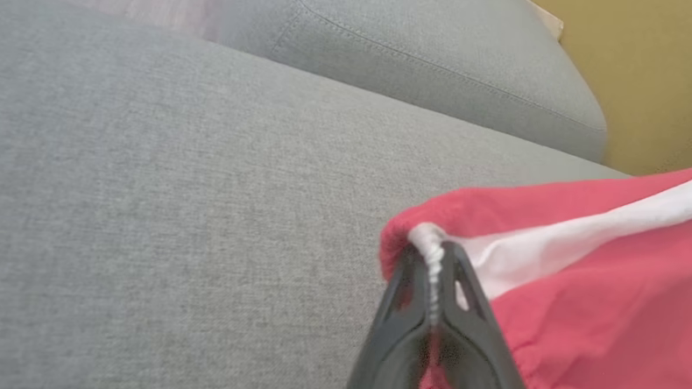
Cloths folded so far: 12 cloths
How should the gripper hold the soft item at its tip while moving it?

Grip firmly and lift slowly.

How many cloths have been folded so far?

So far, 12 cloths have been folded.

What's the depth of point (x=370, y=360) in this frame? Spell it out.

Seven centimetres.

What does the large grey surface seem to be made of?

It seems to be made of woven fabric.

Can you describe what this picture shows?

A dark gripper holds the edge of a red and white cloth over grey upholstered furniture, with a mustard-yellow area in the top right corner.

